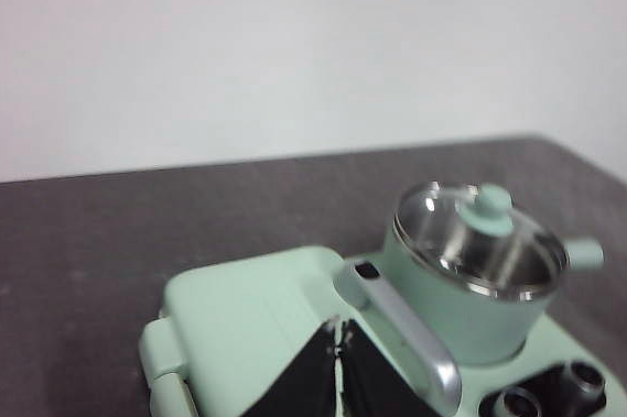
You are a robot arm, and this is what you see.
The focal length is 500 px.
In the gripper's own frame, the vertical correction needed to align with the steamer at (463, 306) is 5.3in down.
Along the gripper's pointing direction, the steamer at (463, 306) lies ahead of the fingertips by 9.5in.
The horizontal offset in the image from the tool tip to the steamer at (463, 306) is 3.8in to the right.
